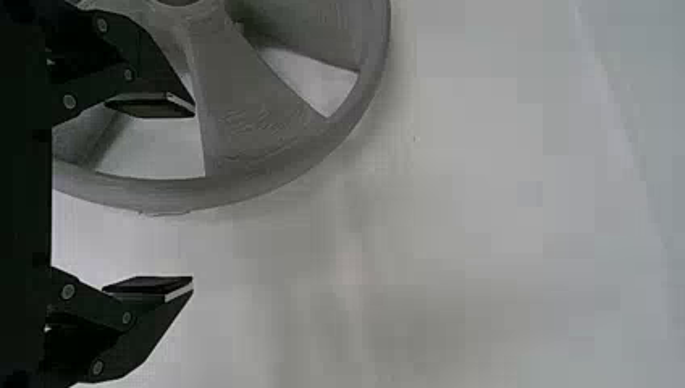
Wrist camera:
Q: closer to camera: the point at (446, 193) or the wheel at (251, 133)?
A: the wheel at (251, 133)
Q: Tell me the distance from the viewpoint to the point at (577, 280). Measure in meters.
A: 0.286 m
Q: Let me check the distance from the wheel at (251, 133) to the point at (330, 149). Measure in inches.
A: 2.2 in
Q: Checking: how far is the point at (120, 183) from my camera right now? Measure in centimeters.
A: 18.7 cm
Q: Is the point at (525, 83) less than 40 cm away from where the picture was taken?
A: yes
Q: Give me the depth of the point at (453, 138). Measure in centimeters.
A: 29.0 cm
